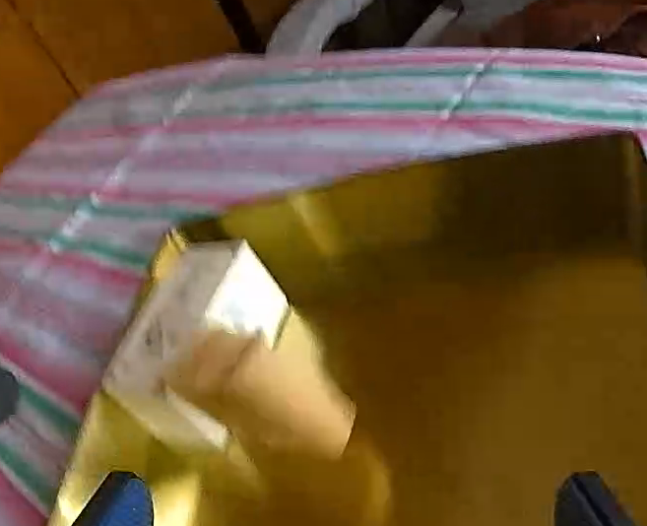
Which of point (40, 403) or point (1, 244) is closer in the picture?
point (40, 403)

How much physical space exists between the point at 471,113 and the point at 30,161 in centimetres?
60.8

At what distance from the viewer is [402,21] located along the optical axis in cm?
102.5

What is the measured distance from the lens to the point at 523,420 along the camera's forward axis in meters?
0.24

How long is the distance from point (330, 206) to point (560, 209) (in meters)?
0.13

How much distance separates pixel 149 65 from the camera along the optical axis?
1074 mm

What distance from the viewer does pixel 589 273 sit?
280 millimetres

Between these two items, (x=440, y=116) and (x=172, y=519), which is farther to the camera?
(x=440, y=116)

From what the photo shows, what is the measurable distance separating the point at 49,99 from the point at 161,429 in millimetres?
806

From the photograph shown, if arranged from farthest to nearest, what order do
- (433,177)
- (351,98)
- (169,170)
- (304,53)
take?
(304,53) > (169,170) > (351,98) > (433,177)

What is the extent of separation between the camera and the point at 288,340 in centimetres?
33.3

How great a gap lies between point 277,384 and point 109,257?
275 mm

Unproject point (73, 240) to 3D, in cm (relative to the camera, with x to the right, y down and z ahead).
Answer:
(-23.4, -2.3, 53.2)

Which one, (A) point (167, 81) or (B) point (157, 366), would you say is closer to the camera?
(B) point (157, 366)

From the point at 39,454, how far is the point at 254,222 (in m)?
0.21

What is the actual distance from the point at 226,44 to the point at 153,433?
1050 mm

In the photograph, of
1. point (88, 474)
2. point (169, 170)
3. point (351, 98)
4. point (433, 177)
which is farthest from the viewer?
point (169, 170)

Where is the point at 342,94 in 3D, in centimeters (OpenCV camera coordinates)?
(1.5, -14.3, 50.0)

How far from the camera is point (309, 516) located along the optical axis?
25.5 centimetres

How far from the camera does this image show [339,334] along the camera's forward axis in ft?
1.05

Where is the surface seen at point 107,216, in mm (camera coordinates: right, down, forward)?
(-199, -45, 534)

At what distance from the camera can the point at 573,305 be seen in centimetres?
27.1

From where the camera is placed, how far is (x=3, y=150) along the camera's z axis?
0.87 meters
